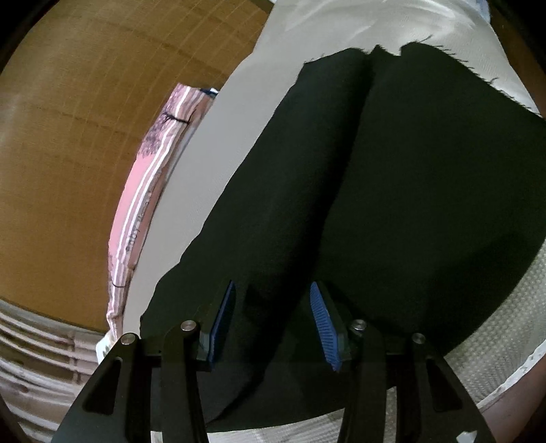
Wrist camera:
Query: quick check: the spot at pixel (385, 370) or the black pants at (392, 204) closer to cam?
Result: the spot at pixel (385, 370)
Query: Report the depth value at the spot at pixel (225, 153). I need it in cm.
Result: approx. 27.9 centimetres
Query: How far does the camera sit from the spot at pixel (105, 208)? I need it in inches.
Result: approx. 23.1 inches
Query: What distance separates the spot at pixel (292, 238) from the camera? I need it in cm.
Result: approx. 12.9 centimetres
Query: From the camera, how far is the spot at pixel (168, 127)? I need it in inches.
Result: approx. 16.2 inches
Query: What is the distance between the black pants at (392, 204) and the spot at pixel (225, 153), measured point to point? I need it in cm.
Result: approx. 23.9 centimetres
